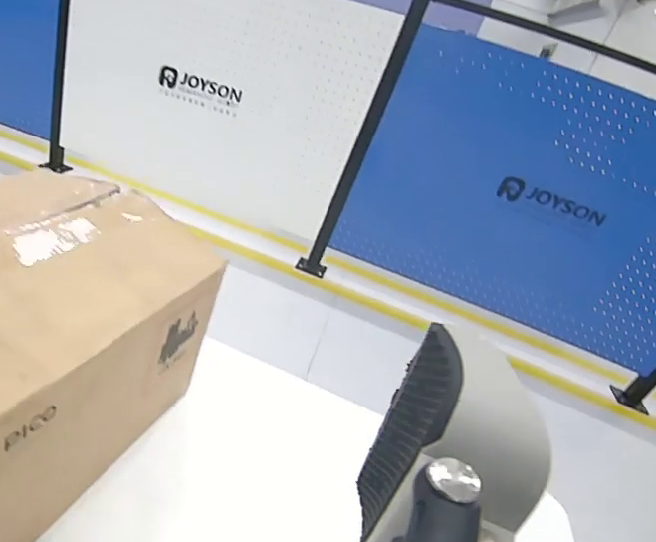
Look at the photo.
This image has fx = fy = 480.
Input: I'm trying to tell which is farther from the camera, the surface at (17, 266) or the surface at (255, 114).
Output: surface at (255, 114)
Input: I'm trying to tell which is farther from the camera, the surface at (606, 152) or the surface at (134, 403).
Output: surface at (606, 152)
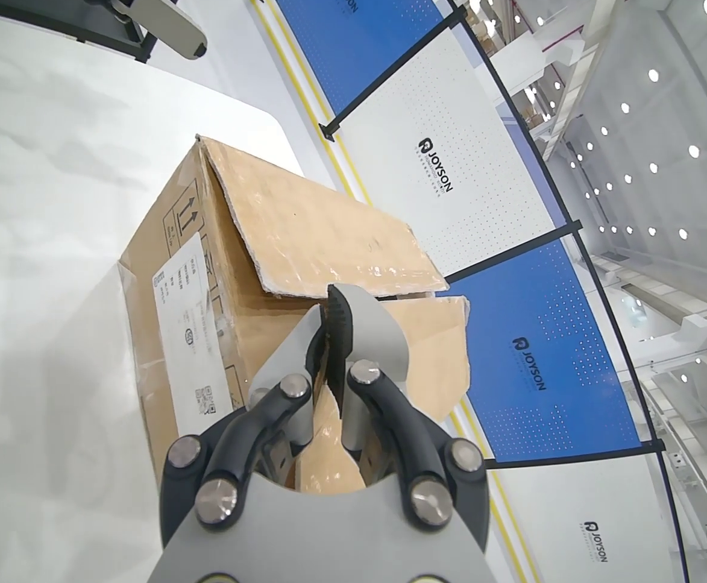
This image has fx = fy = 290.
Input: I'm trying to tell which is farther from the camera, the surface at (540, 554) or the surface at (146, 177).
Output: surface at (540, 554)
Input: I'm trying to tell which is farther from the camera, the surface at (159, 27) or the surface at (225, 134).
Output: surface at (225, 134)
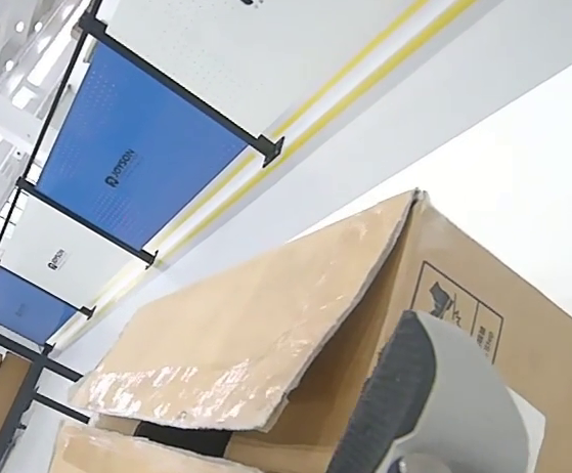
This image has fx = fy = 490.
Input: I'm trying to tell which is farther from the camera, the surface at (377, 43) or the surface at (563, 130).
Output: surface at (377, 43)
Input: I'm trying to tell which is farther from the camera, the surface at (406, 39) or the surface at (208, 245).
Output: surface at (208, 245)
